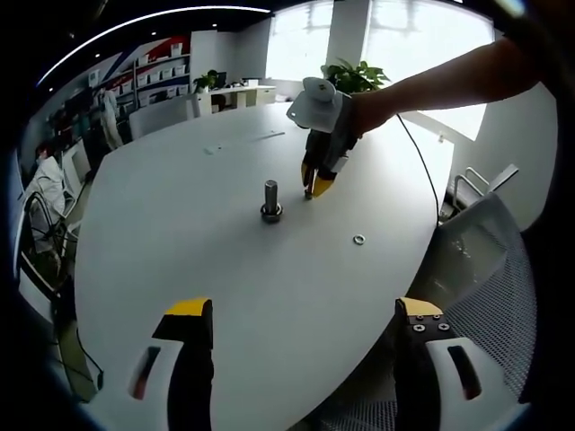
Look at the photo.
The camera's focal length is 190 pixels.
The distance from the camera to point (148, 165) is 438 mm.
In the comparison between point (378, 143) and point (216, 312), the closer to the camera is point (216, 312).
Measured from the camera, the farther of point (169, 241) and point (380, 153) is point (380, 153).
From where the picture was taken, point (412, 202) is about 393 mm away.
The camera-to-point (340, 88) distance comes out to 740 mm.
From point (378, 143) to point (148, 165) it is 851 mm.
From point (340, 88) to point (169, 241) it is 921 mm.
